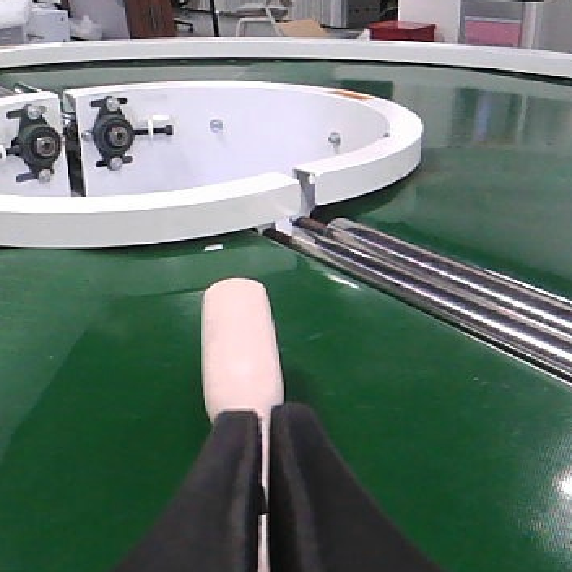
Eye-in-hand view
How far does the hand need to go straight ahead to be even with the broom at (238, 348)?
258 mm
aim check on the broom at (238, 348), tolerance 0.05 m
nope
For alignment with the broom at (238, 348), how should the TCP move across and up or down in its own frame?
9 mm to the left, then 113 mm down
